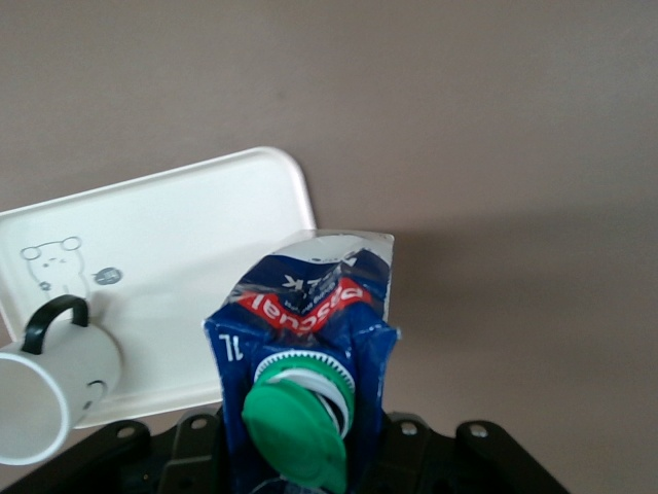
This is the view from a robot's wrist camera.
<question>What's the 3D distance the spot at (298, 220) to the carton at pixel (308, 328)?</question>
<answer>Around 25.0 centimetres.</answer>
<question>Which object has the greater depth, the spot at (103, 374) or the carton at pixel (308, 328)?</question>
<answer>The spot at (103, 374).</answer>
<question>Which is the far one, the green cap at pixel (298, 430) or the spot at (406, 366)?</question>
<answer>The spot at (406, 366).</answer>
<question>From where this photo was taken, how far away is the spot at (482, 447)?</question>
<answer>Around 10.2 centimetres.</answer>
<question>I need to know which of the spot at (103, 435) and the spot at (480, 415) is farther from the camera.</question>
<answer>The spot at (480, 415).</answer>
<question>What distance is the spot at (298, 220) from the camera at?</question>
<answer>Around 35.6 centimetres.</answer>
